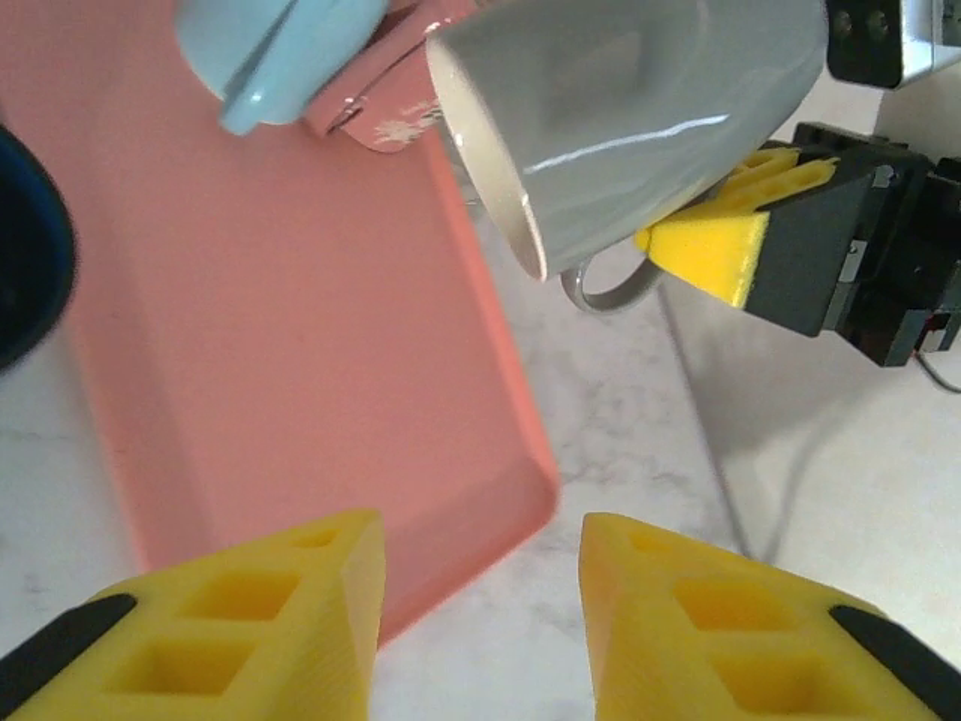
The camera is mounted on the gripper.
**If the grey mug at x=631, y=105 were pushed toward the left edge of the photo, would it get horizontally farther from the pink mug at x=394, y=110?**
no

**Supposing the image were spun a quarter turn four times, would the grey mug at x=631, y=105 lie to the right or left of the blue mug at x=278, y=45?**
right

**Along the image's horizontal, which way should someone push the pink mug at x=394, y=110 to move it toward the dark mug at x=23, y=248, right or left?**
left

**Which word wrongly describes where the blue mug at x=278, y=45 is relative to the dark mug at x=23, y=248, right or left?**
left

**If this photo were converted to a disparity image with closer points shown lighter, which would be lighter, the grey mug at x=631, y=105 or the blue mug at x=278, y=45?**
the grey mug

**A horizontal line sweeps up the photo from the bottom edge. Which of the dark mug at x=23, y=248 or the grey mug at x=631, y=105 does it touch first?**
the dark mug

